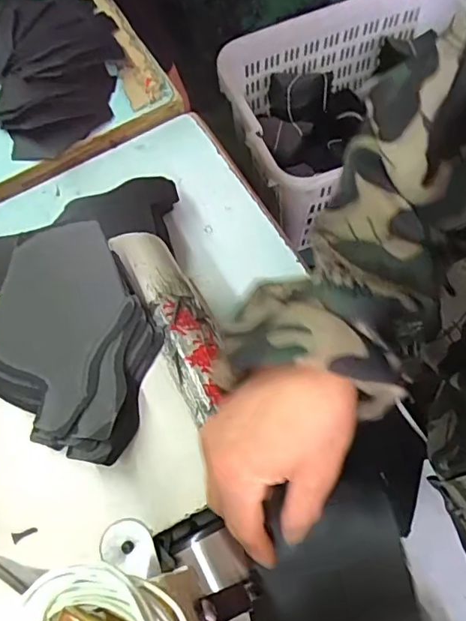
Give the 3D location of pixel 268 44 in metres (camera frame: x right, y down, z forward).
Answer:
(0.088, -0.677, 1.405)

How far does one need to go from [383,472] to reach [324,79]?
1.308 meters

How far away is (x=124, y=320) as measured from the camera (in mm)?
380

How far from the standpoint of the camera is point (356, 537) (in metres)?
0.307

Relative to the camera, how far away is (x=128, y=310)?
38.3 centimetres

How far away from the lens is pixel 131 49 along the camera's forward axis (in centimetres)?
70.4

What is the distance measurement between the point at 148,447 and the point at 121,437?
0.020 m

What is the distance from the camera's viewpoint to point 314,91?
1504 mm

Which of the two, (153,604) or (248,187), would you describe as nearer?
(153,604)

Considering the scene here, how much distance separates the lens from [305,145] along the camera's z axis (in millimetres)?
1438

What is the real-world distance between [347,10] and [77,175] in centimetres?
113.8

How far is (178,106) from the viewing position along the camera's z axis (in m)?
0.673

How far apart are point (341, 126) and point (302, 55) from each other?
0.732 feet

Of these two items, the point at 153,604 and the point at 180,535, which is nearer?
the point at 153,604

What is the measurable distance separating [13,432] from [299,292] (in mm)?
227

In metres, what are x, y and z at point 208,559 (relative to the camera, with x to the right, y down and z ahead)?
(-0.015, 0.157, 0.324)

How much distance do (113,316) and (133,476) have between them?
0.114 meters

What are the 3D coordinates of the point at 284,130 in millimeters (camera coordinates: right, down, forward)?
(133, -463, 1412)

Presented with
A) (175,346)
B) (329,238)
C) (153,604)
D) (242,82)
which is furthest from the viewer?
(242,82)

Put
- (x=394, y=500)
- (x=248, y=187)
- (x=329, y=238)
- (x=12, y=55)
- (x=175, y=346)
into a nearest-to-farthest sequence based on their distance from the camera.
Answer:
(x=329, y=238) < (x=175, y=346) < (x=394, y=500) < (x=248, y=187) < (x=12, y=55)

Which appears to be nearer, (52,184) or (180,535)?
(180,535)

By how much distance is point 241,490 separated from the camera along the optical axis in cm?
26.7

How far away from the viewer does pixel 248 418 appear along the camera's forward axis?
0.894 ft
